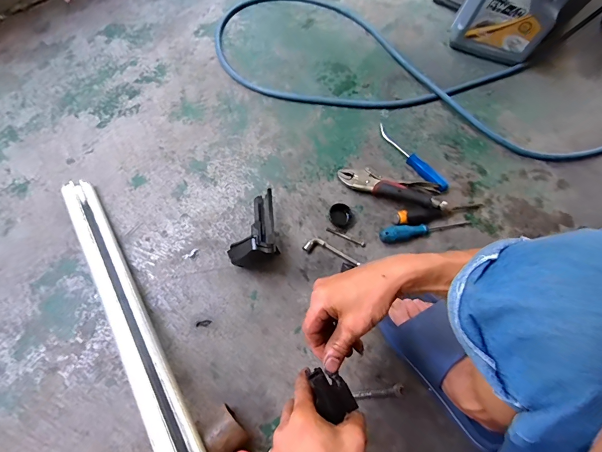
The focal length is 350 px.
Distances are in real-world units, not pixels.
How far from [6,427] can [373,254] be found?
62.3cm

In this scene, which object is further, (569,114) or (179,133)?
(569,114)

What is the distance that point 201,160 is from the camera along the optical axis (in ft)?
2.355

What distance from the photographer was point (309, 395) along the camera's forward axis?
369mm

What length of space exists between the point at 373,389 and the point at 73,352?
478mm

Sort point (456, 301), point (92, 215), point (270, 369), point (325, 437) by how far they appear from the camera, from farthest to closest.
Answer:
point (92, 215) → point (270, 369) → point (325, 437) → point (456, 301)

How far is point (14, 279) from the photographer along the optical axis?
0.599 m

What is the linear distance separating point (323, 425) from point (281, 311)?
27.1 cm

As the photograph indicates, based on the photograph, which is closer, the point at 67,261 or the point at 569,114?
the point at 67,261

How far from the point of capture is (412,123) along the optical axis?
802mm

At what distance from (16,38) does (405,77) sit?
1022 mm

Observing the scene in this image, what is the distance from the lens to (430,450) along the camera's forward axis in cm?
51.4

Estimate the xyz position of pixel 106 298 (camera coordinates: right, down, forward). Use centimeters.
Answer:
(-30.1, 11.1, 53.6)

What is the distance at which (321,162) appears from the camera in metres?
0.733

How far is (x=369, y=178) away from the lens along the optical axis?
2.311 ft

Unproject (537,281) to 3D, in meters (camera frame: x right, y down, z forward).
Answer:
(0.146, 0.034, 0.214)

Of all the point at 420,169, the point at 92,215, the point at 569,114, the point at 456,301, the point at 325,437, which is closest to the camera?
the point at 456,301

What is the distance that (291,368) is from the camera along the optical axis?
56.3 cm

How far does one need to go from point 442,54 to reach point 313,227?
2.026 ft

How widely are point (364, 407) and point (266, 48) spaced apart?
83.0cm

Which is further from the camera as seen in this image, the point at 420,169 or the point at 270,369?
the point at 420,169

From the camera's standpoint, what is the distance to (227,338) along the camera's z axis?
571 mm

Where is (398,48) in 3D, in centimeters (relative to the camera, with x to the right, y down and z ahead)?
(25.4, -46.3, 90.4)
